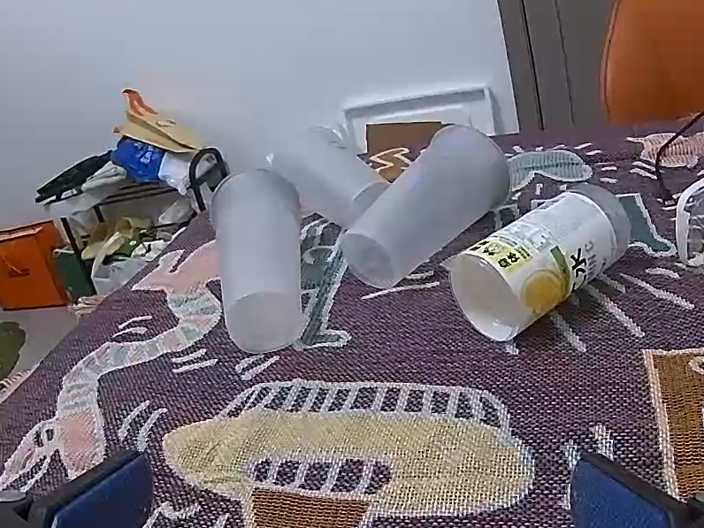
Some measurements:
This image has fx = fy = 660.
Tell me which way the printed cup should move sideways to be centred in the frame.
=> Left.
Considering only width, is the printed cup too wide to pass between fingers opened to 10 centimeters?
=> No.
